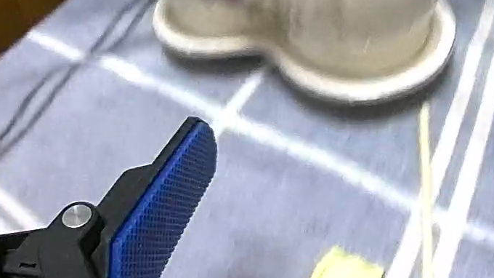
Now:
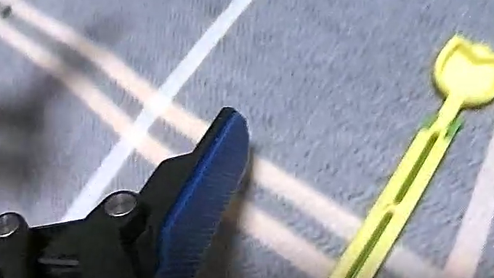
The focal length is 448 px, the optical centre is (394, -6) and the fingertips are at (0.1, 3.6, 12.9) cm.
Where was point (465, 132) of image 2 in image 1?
out of view
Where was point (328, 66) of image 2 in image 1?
[226, 270]
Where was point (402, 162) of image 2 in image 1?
out of view
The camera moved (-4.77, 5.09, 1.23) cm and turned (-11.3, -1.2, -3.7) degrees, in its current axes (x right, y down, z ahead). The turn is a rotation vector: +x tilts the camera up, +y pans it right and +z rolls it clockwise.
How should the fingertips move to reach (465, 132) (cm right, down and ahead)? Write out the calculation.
Same point in image 1: out of view, so can't triangulate
Depth ≈ 13.7 cm
Right of the camera ≈ 2.3 cm
Down from the camera ≈ 4.4 cm
From the fingertips = (right, down, depth) - fingertips = (2.3, 4.4, 13.7) - (0.1, 3.6, 12.9) = (2.2, 0.8, 0.8) cm
Would the fingertips close on that exact spot? maybe
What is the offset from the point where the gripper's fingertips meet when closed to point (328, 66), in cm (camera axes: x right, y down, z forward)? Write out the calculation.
Same point in image 1: (226, 270)
Lens distortion: too large to triangulate
Depth ≈ 15.4 cm
Right of the camera = (x - centre x) × depth / focal length = (328 - 394) × 15.4 / 448 = -2.3 cm
Down from the camera = (y - centre y) × depth / focal length = (66 - (-6)) × 15.4 / 448 = 2.5 cm
From the fingertips = (right, down, depth) - fingertips = (-2.3, 2.5, 15.4) - (0.1, 3.6, 12.9) = (-2.4, -1.1, 2.5) cm
Would the fingertips close on that exact spot? no
